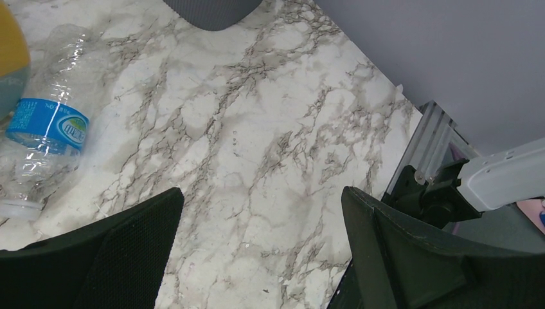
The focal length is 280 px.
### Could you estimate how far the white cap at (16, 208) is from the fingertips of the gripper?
31 centimeters

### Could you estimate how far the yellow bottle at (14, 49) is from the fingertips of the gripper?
26 centimeters

